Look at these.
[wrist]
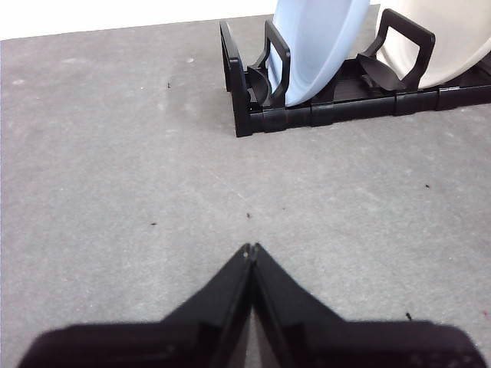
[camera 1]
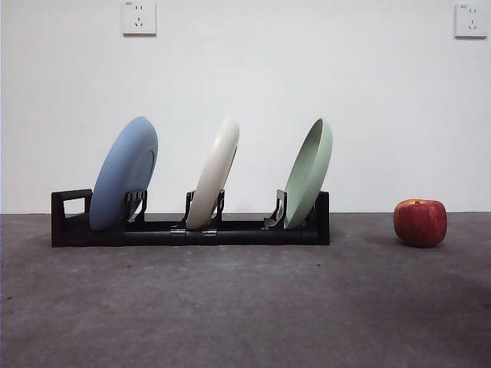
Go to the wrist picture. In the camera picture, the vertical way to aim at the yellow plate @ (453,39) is up.
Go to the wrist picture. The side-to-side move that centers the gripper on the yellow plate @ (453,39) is 205 mm to the right.
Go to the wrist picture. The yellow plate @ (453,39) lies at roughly 356 mm from the camera.
